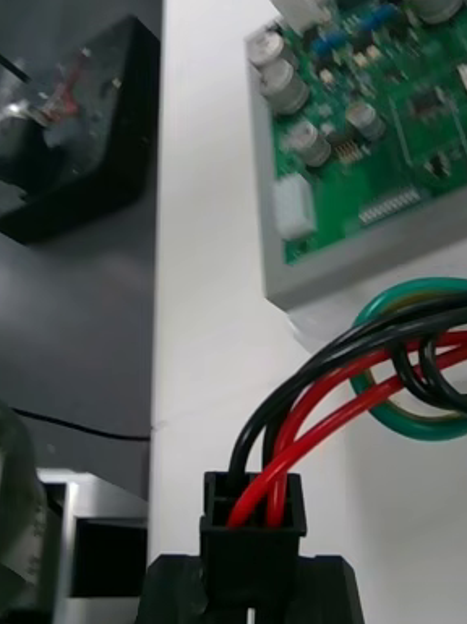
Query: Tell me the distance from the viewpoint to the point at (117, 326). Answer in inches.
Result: approximately 68 inches
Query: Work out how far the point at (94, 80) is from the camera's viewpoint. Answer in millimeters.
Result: approximately 2027 millimeters
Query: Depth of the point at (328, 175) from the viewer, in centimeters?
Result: approximately 24 centimeters
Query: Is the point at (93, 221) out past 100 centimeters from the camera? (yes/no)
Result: yes
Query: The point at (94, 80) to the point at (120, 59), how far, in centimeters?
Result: approximately 12 centimeters
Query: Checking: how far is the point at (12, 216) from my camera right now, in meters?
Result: approximately 2.03 meters
